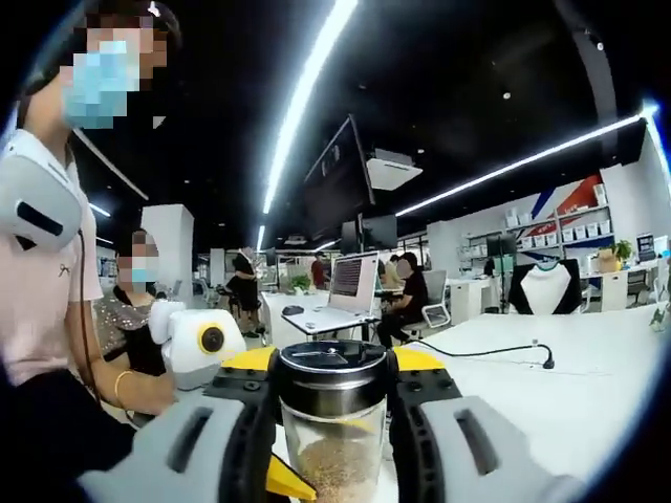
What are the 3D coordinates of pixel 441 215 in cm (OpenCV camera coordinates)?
(289.8, -93.7, 533.7)

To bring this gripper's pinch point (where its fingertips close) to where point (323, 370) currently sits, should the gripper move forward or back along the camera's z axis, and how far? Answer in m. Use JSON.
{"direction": "back", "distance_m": 0.047}

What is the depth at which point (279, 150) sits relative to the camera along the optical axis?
98.07 inches

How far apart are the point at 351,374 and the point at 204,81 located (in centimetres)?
263.8

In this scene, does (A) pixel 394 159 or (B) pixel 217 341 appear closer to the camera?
(B) pixel 217 341

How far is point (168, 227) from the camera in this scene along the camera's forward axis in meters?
3.943

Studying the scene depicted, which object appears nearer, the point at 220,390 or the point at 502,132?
the point at 220,390

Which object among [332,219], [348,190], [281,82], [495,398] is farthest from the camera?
[281,82]

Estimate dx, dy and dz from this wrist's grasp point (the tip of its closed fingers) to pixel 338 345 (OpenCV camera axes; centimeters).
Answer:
(-0.9, -0.7, -2.2)

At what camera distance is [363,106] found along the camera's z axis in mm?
2210

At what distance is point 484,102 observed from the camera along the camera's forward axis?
175.0cm

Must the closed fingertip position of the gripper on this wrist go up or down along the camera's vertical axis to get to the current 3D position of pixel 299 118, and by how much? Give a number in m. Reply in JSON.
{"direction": "up", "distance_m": 1.382}

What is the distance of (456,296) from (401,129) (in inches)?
103.30

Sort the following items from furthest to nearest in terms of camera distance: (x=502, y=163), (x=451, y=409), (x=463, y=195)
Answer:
(x=463, y=195), (x=502, y=163), (x=451, y=409)

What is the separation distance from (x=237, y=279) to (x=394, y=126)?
3.313 metres

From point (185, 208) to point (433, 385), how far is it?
18.745 ft

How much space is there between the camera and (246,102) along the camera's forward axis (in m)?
1.929

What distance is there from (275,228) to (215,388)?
20.379 feet

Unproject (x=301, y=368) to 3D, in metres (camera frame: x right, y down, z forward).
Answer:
(-0.013, 0.050, 0.083)

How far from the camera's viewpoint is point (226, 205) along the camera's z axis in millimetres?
4642

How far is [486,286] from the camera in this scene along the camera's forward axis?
3.127 m

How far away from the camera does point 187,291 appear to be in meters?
4.380

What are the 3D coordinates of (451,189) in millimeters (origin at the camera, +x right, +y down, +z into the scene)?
(2274, -1181, 3702)

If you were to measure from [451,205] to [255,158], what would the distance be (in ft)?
15.273

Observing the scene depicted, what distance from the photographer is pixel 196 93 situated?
1.609 m

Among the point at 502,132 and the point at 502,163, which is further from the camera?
the point at 502,163

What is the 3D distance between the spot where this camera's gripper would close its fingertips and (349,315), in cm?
70.2
